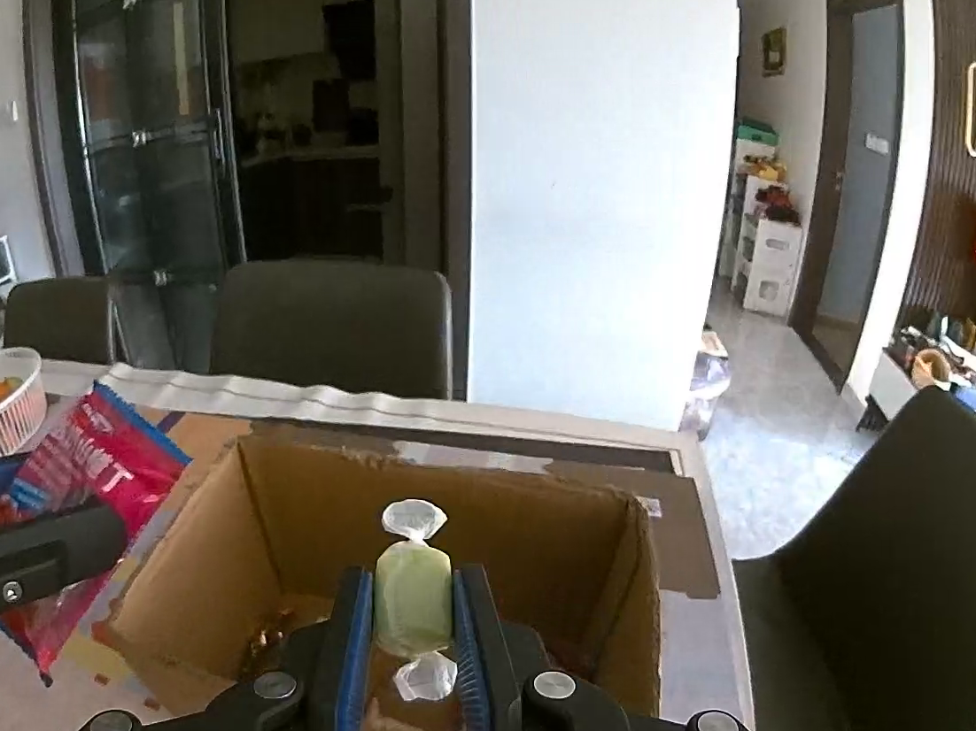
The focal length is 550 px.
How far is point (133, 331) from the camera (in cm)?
190.9
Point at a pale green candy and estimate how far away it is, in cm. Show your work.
Position in the image: (411, 573)
Edge pixels: (413, 540), (413, 657)
Size in pixels = 657 − 540 = 117 px
Actual size ≈ 2.7 cm
Distance = focal length × actual size ÷ size in pixels = 550 × 2.7 ÷ 117 = 12.7 cm
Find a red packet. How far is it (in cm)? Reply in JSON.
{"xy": [105, 453], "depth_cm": 13.4}
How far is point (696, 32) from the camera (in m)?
0.827
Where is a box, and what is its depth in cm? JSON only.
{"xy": [278, 513], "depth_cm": 33.9}
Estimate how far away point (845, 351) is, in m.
2.376
